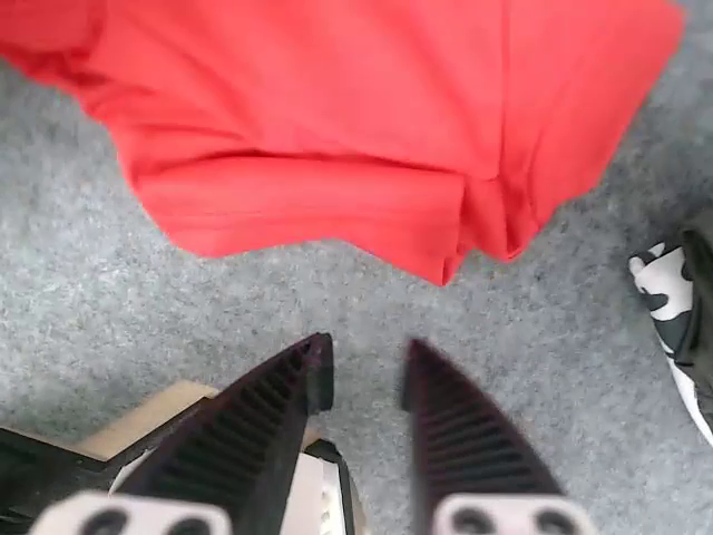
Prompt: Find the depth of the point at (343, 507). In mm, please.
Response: 228 mm.

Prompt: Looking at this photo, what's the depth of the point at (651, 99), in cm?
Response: 18.2 cm.

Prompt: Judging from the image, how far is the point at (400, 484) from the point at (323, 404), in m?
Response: 0.129 m.

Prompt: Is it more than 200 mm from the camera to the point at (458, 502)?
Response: No.

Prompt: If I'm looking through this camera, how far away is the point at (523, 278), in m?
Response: 0.202 m.

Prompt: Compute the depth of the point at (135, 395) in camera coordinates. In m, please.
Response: 0.216 m.

